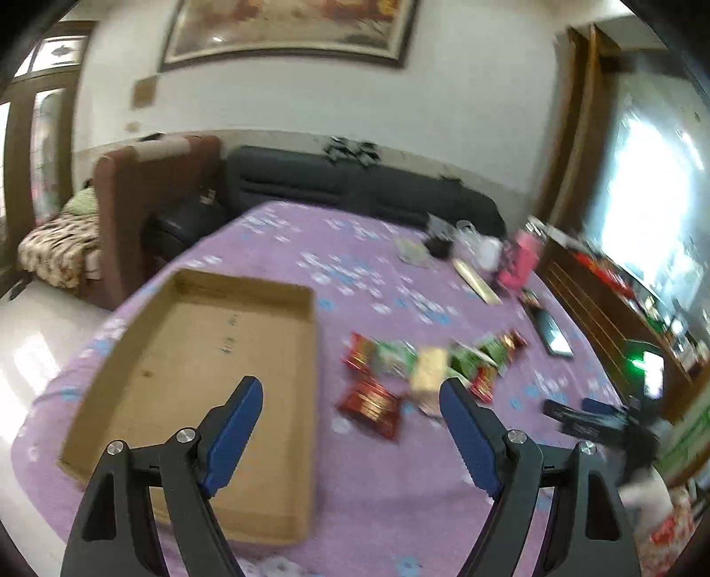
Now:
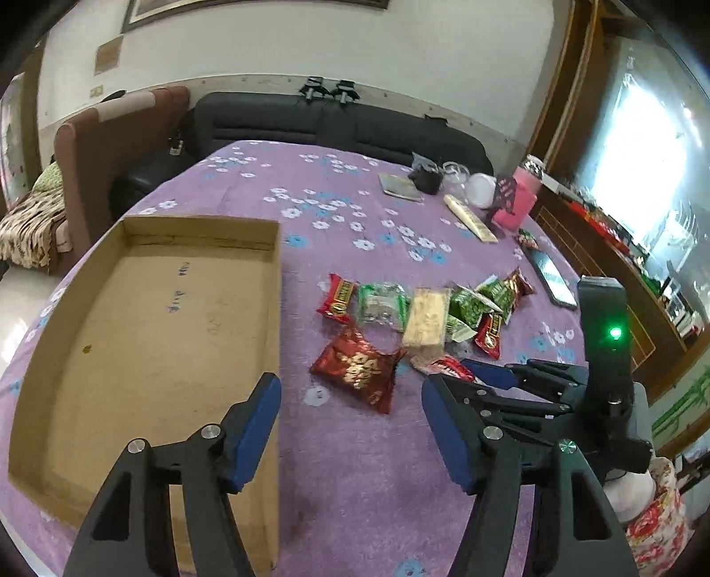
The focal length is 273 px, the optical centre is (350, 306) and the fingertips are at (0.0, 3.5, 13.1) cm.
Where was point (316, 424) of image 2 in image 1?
[338, 446]
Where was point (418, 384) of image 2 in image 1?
[421, 421]
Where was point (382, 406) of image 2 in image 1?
[392, 436]
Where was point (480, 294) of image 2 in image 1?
[478, 350]
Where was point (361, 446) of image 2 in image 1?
[374, 464]
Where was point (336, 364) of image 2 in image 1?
[357, 402]
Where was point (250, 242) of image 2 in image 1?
[288, 302]
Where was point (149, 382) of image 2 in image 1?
[203, 407]
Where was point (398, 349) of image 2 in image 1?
[406, 393]
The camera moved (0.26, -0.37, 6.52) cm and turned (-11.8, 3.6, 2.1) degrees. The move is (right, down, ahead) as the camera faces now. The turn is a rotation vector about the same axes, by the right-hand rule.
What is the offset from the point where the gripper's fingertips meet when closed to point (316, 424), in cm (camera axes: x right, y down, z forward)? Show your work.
In image 1: (338, 446)
Lens distortion: too large to triangulate
Depth ≈ 17.6 cm
Right of the camera ≈ -2.4 cm
Down from the camera ≈ 8.2 cm
From the fingertips = (right, down, depth) − fingertips = (-2.4, 8.2, 17.6) − (0.0, 3.5, 13.1) = (-2.4, 4.7, 4.5) cm
If I closed now, would that point be between the fingertips? no
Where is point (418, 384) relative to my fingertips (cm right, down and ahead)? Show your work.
In image 1: (421, 421)
Lens distortion: too large to triangulate
Depth ≈ 21.8 cm
Right of the camera ≈ 5.7 cm
Down from the camera ≈ 6.5 cm
From the fingertips = (right, down, depth) − fingertips = (5.7, 6.5, 21.8) − (0.0, 3.5, 13.1) = (5.7, 3.0, 8.7) cm
If I closed now, would that point be between the fingertips? no
